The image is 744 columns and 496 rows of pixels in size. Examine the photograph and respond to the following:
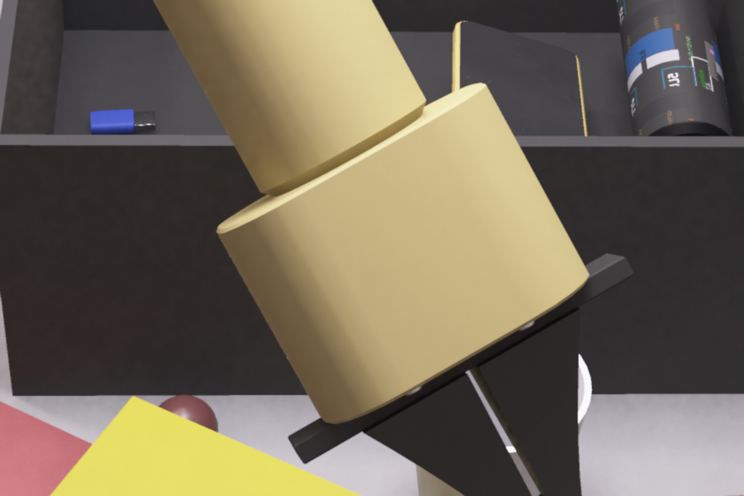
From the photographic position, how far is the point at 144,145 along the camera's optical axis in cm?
100.3

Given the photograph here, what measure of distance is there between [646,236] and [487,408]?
0.112m

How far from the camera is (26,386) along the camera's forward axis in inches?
43.82

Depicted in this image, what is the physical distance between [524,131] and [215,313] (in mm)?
189

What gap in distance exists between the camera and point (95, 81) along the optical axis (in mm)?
1292

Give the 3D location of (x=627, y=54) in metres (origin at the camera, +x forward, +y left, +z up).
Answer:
(1.225, -0.142, 0.108)

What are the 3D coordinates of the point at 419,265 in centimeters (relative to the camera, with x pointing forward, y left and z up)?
(56.6, -1.2, -0.4)

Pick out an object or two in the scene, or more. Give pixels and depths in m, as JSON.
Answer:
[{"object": "can", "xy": [673, 68], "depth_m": 1.191}]

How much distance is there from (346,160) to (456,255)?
38 millimetres

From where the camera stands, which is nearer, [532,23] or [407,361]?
[407,361]

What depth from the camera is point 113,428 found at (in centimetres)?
98.5

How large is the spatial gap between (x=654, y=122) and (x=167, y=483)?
0.363 metres

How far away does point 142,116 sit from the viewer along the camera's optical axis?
1.261 meters

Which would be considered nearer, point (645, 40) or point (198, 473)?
point (198, 473)

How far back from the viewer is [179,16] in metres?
0.572

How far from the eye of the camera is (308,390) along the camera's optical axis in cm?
58.5

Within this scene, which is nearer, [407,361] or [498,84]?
[407,361]

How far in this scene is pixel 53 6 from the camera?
4.134 feet
